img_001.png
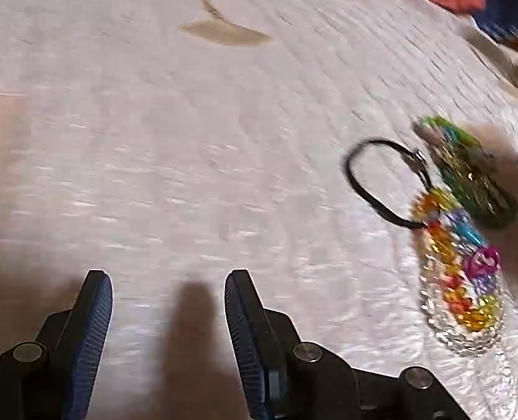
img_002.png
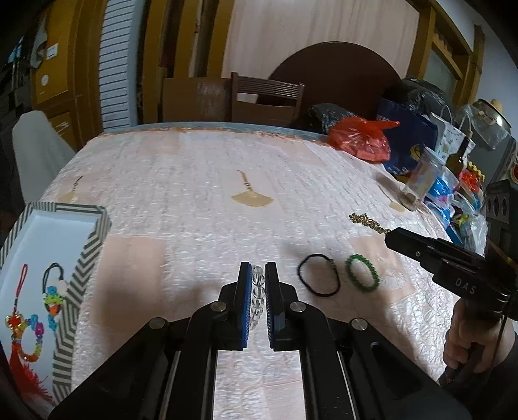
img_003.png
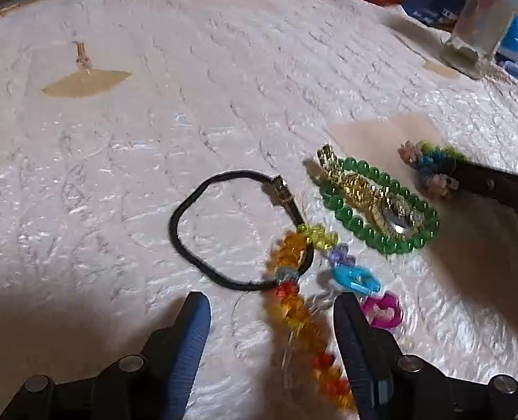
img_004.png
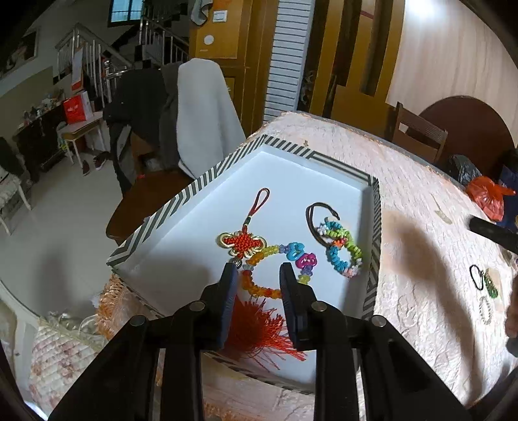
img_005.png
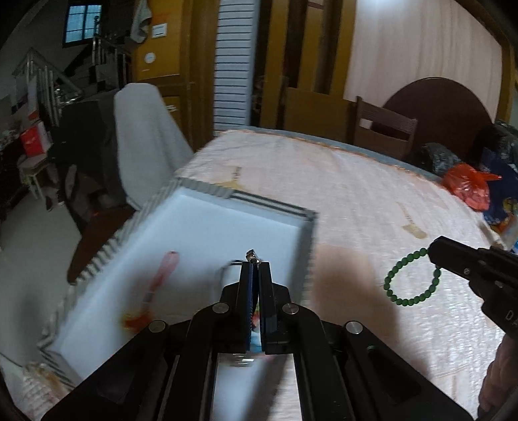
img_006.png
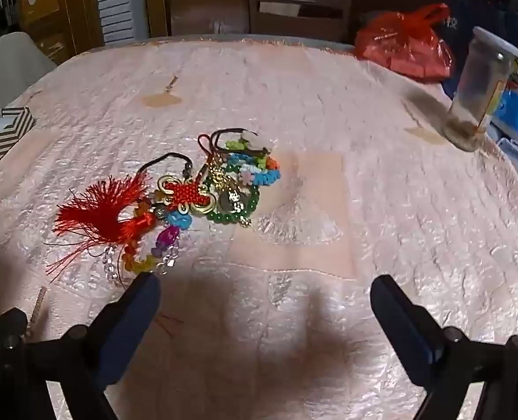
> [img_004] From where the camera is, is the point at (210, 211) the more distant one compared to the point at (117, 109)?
no
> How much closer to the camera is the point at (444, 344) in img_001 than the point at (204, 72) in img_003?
7.8 cm
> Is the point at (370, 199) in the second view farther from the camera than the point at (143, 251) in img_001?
yes
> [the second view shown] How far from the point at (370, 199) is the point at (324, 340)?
about 45.3 cm
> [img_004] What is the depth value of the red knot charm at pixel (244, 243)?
about 21.5 cm
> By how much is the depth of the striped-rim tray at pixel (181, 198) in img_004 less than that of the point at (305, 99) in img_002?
79.7 cm
